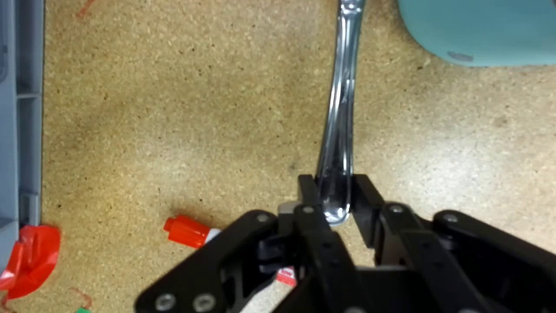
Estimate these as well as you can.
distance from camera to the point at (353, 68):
0.156 m
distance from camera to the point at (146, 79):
0.197 m
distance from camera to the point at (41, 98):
0.202 m
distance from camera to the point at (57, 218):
0.229 m
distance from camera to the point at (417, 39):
0.173 m
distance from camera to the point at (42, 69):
0.199 m
